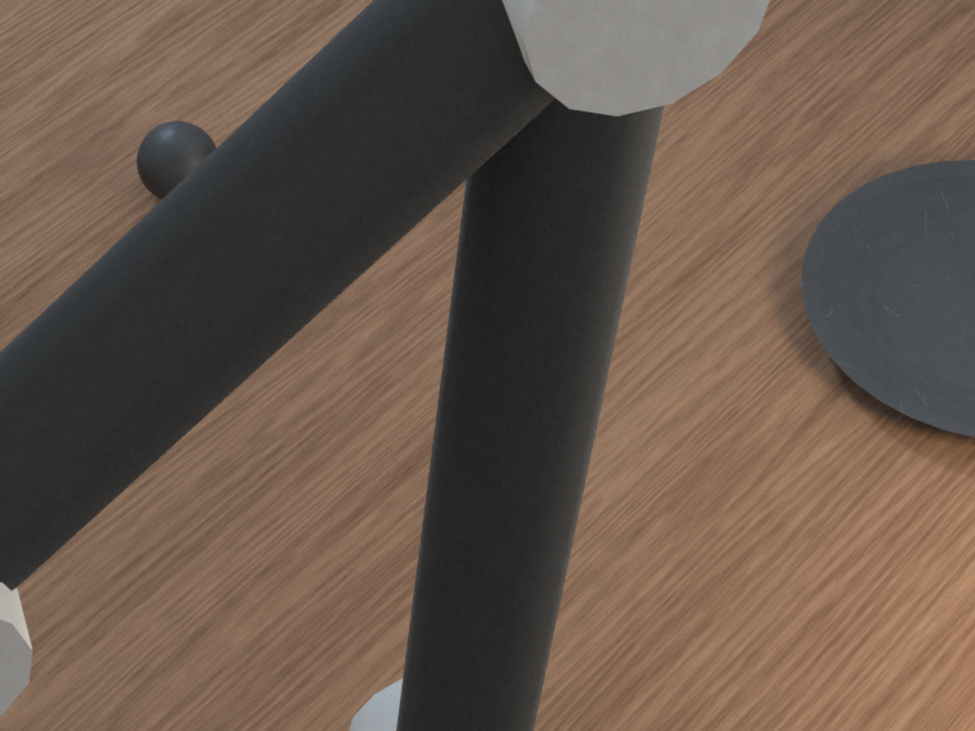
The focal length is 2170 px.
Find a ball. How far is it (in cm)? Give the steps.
Pixel: (171, 155)
Endpoints: (141, 179), (197, 126)
Apparent span = sqrt((197 - 141)**2 + (179 - 126)**2) = 77 px
Actual span ~ 5.3 cm
Depth = focal length * actual span / apparent span = 2170 * 5.3 / 77 = 149.4 cm
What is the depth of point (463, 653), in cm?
88.9
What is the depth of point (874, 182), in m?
1.501
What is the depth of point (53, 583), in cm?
130.7
